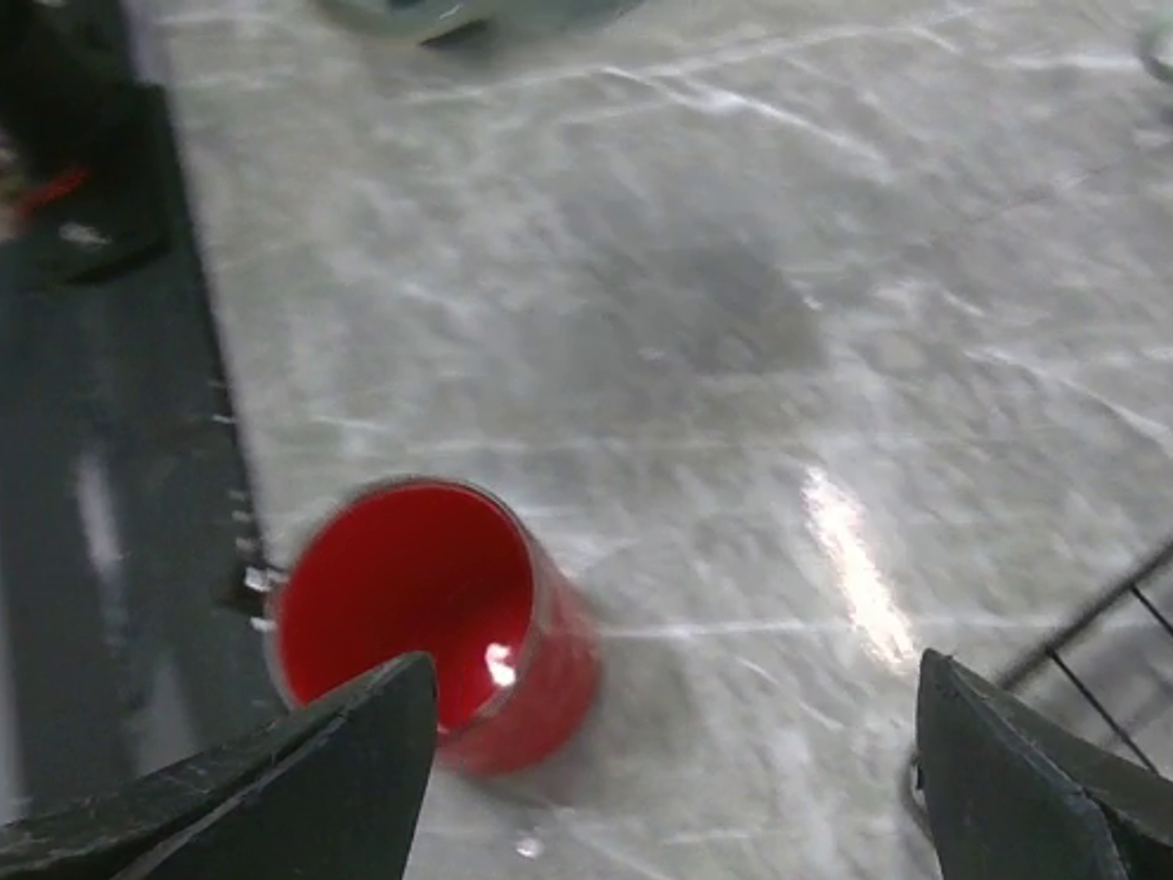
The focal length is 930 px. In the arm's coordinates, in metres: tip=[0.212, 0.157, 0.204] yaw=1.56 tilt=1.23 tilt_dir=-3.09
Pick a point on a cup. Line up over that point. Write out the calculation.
Cup: at (426, 566)
Going straight down, the gripper lands at: (781, 800)
Offset right in the picture ≈ -0.122 m
Offset up in the picture ≈ 0.078 m
Picture right, in the arm's axes = (cos(yaw), sin(yaw)) = (cos(1.56), sin(1.56)) = (0.011, 1.000)
Picture up, in the arm's axes = (-sin(yaw), cos(yaw)) = (-1.000, 0.011)
Move = offset right · picture right + offset up · picture up = -0.122 · (0.011, 1.000) + 0.078 · (-1.000, 0.011) = (-0.079, -0.121) m
New position = tip + move = (0.212, 0.157) + (-0.079, -0.121) = (0.133, 0.036) m
Distance to move = √((-0.079)² + (-0.121)²) = 0.145 m
Already lined up (within 0.02 m)? 0.145 ≥ 0.02, so no
